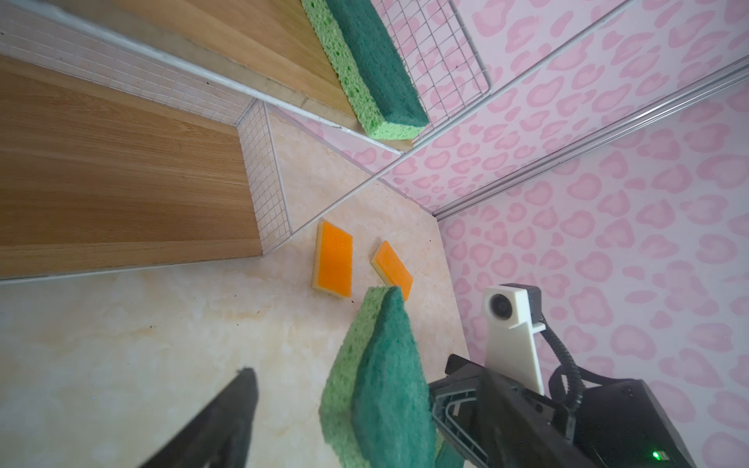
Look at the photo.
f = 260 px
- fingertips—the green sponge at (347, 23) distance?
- 0.183 meters
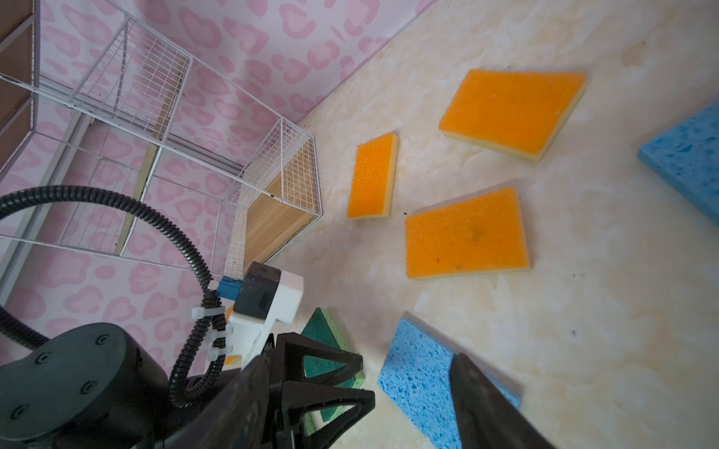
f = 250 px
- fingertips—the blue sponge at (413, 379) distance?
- 0.197 meters
